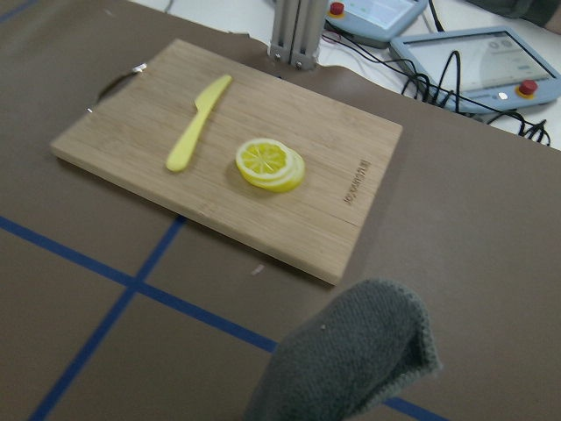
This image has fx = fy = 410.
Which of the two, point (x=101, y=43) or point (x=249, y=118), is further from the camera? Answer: Point (x=101, y=43).
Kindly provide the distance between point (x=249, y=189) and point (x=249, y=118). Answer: Approximately 10.6 centimetres.
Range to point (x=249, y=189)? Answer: Approximately 41.8 centimetres.
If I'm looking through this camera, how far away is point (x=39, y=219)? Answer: Approximately 38.5 centimetres.
